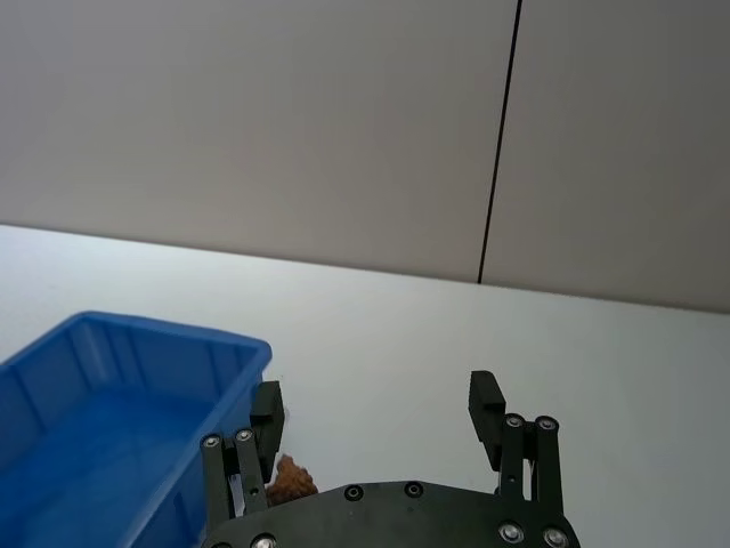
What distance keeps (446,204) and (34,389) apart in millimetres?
433

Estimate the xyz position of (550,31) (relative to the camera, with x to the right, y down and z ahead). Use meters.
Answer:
(0.180, -0.233, 0.426)

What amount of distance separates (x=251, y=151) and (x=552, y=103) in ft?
1.14

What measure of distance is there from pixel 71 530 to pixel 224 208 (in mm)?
406

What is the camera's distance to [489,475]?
0.33 m

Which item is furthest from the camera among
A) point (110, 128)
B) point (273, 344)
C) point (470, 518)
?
point (110, 128)

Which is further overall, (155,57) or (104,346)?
(155,57)

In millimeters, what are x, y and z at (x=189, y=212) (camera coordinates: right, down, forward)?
(-239, -85, 619)

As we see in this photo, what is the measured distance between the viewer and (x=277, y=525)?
10.5cm

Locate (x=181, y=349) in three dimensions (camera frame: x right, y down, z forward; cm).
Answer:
(-14.4, 6.0, 35.7)

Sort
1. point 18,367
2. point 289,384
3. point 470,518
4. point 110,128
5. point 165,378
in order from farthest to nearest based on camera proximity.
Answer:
point 110,128 > point 289,384 > point 165,378 > point 18,367 > point 470,518

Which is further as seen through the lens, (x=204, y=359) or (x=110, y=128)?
(x=110, y=128)

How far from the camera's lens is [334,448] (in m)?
0.35

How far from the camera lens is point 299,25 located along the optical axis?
479mm

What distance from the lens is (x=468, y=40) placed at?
448 mm

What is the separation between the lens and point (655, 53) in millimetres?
410

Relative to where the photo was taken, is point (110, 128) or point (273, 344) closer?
point (273, 344)

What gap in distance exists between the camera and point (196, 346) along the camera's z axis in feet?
1.15

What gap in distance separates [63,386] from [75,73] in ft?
1.35

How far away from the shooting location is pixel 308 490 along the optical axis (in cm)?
24.1

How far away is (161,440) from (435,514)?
305 millimetres

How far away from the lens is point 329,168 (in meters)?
0.55

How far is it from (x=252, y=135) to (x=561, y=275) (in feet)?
1.35
